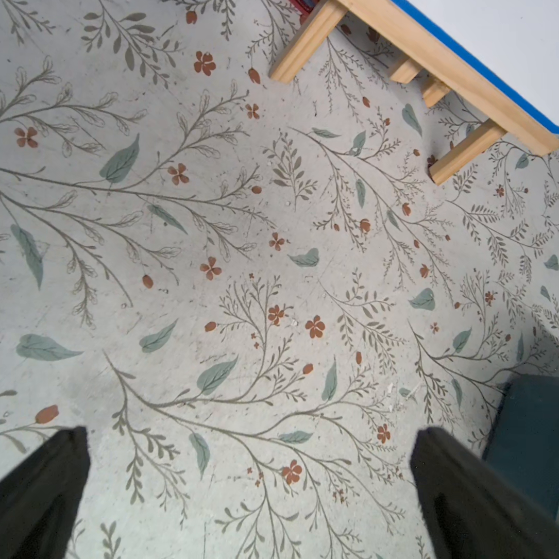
Approach-axis distance from fingertips to the box seen at (543,411), please. (Unit: millimeters) Return JSON.
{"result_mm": 149}

How far should you strafe to line up with the box seen at (543,411)? (Unit: millimeters) Return JSON. Use signs: + is right.
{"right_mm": 262}

